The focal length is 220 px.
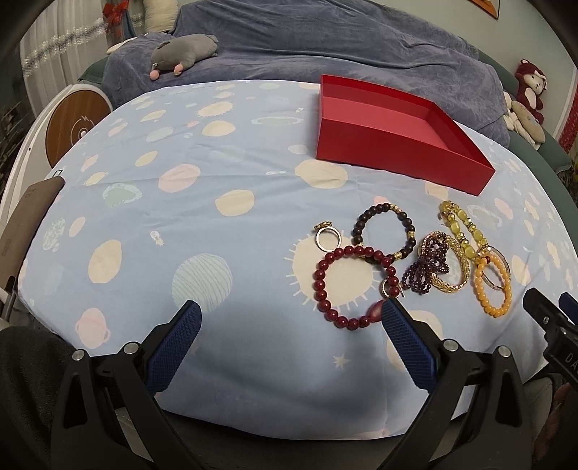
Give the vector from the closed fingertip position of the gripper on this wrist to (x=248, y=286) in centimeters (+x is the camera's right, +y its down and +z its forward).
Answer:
(-2.8, 0.0, 1.6)

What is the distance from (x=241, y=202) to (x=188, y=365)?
13.7 centimetres

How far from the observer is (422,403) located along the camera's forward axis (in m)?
0.095

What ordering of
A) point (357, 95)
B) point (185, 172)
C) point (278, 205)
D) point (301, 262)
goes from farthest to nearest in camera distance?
point (357, 95) → point (185, 172) → point (278, 205) → point (301, 262)

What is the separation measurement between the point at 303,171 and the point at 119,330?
219 millimetres

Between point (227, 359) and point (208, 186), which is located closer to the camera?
point (227, 359)

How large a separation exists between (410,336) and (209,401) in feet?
0.378

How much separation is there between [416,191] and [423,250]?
0.290 feet

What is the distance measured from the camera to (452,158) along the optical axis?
19.2 centimetres

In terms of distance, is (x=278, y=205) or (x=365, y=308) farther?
(x=278, y=205)

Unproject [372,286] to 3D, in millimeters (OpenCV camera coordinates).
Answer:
(60, 37, 150)

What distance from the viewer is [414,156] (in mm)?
206

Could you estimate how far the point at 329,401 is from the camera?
0.102 m

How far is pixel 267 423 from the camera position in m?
0.093

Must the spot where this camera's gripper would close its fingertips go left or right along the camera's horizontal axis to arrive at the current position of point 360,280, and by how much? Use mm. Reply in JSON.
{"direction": "right", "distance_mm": 51}

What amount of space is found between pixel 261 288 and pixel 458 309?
0.159 meters

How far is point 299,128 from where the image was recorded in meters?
0.277

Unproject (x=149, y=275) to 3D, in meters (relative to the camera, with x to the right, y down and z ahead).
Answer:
(-0.107, 0.031, 0.144)

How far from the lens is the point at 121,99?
2.398 feet

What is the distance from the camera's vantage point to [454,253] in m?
0.169

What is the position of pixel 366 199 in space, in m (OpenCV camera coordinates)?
(0.073, -0.034, 0.201)

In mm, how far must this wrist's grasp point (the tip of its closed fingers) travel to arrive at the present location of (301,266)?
30

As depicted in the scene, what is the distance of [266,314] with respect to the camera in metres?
0.135

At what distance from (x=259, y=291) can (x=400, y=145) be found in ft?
0.647

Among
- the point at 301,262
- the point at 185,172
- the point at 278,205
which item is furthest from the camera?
the point at 185,172

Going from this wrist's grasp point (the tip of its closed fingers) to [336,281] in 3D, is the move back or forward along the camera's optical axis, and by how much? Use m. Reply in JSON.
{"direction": "forward", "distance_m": 0.021}

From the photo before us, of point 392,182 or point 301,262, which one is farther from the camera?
point 392,182
